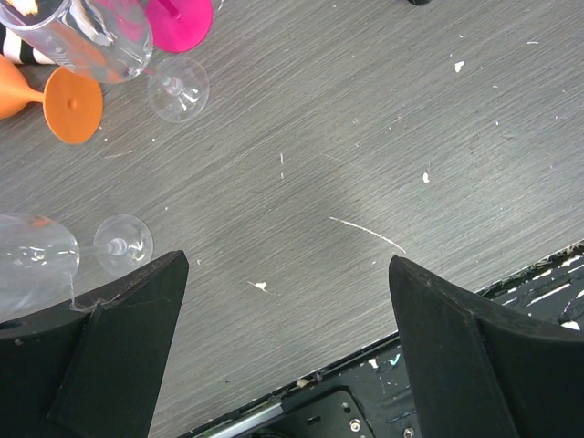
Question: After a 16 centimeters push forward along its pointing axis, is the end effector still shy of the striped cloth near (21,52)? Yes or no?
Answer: Yes.

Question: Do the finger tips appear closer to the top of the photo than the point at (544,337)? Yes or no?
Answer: Yes.

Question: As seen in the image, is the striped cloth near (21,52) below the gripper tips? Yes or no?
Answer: No.

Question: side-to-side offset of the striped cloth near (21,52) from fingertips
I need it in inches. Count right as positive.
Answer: -11.5

